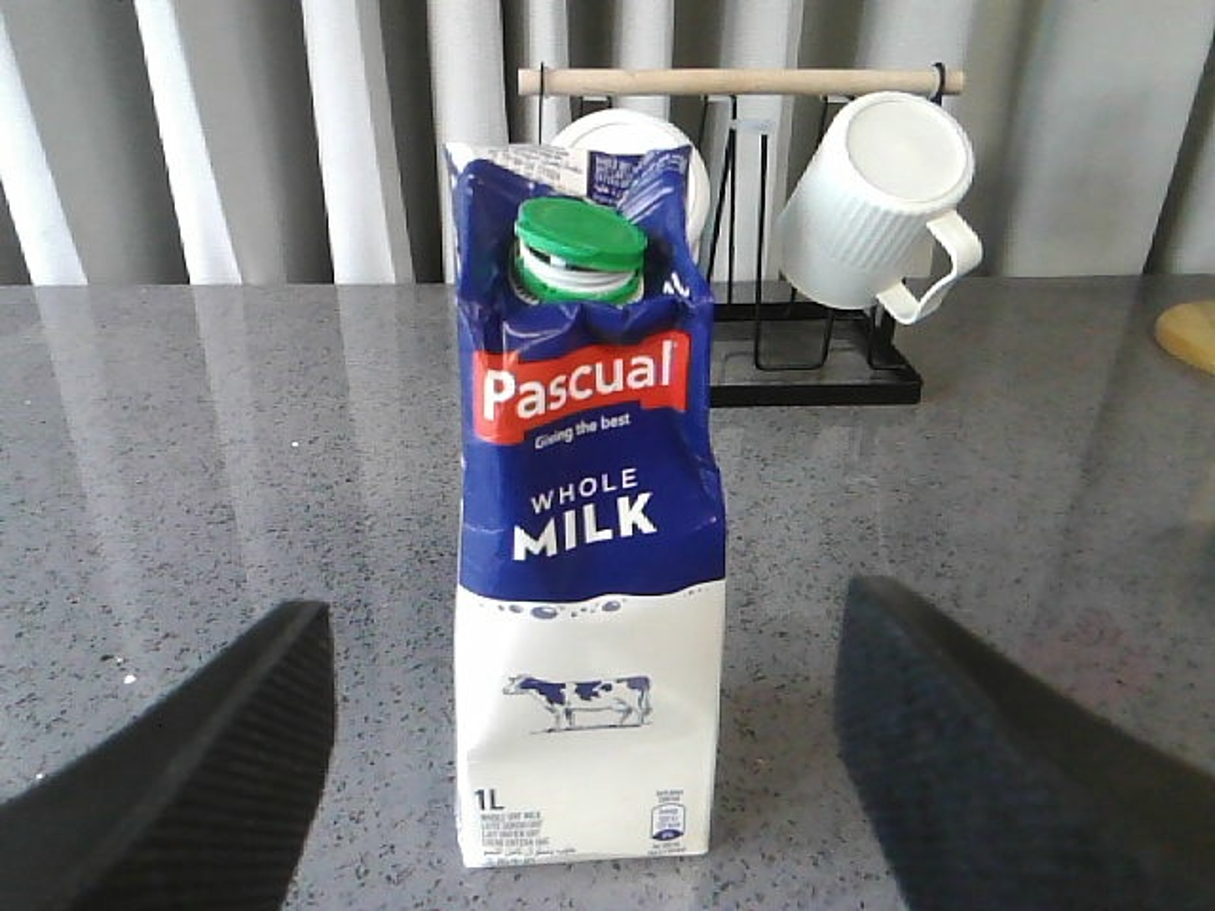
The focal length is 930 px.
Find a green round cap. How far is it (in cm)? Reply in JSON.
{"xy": [579, 232], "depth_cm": 20.7}
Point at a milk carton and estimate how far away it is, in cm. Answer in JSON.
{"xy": [593, 522], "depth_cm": 22.2}
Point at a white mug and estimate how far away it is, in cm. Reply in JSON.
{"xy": [887, 175], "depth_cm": 47.0}
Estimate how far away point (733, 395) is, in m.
0.543
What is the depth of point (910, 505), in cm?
45.8
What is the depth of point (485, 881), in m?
0.281
